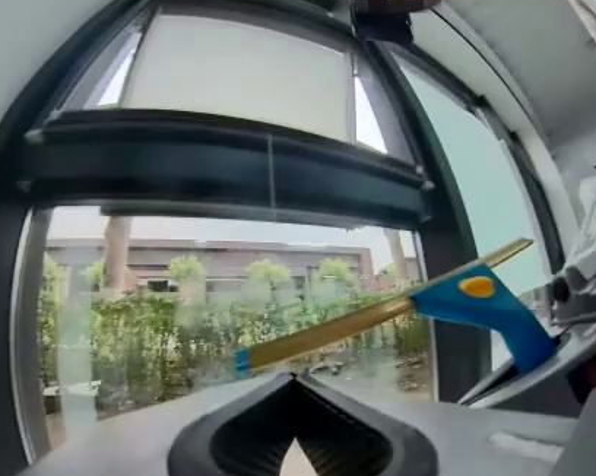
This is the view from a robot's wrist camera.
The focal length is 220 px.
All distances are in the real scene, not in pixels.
dist pixel (310, 192) to pixel (110, 232)? 36.1 cm
Quick one: pixel (333, 224) nearer the lens than pixel (145, 263)? No
Estimate depth: pixel (218, 234). 39.2 cm
Distance between pixel (183, 300) and pixel (333, 224) please 33.3 cm
What is the depth value of pixel (310, 192)? 39.5 cm
Could you estimate how far pixel (110, 232) is from the camera? 31.1 cm
How far does the camera sit from pixel (130, 256)? 32.3 cm
